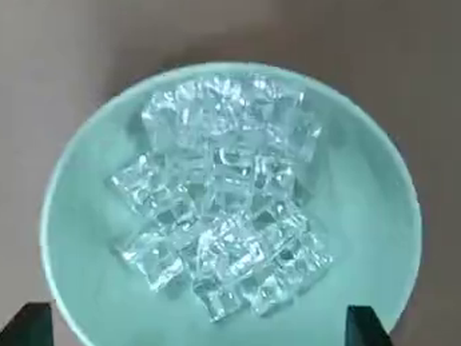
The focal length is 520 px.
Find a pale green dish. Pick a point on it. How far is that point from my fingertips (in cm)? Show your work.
Where the fingertips would meet: pixel (202, 314), depth ≈ 15.6 cm
Pale green dish: pixel (388, 247), depth ≈ 19.5 cm
Forward = object depth − fingertip depth = 19.5 − 15.6 = 3.9 cm
Right of the fingertips ≈ 6.8 cm
Down from the fingertips ≈ -1.2 cm
Straight-line distance = √(forward² + right² + down²) = √(3.9² + 6.8² + (-1.2)²) = 7.9 cm
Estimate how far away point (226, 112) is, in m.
0.209
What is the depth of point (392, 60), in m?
0.218
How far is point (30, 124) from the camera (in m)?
0.226
